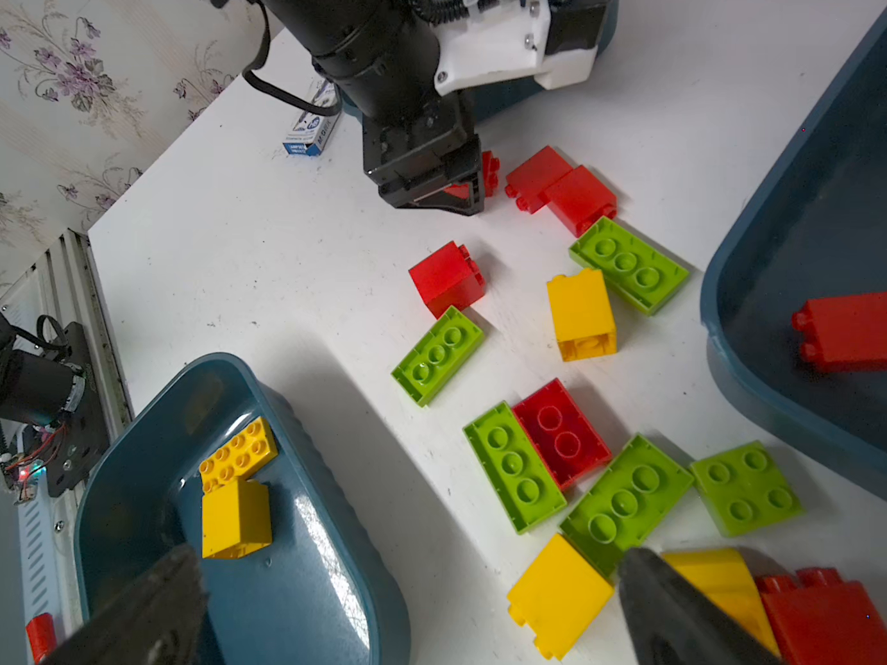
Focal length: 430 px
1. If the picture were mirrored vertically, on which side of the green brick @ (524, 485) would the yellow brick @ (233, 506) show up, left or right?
Left.
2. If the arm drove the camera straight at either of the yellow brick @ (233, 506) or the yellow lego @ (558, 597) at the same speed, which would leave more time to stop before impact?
The yellow brick.
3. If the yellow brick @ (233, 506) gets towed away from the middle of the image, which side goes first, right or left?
Left.
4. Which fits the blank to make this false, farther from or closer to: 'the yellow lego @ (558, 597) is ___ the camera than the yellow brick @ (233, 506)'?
Farther from.
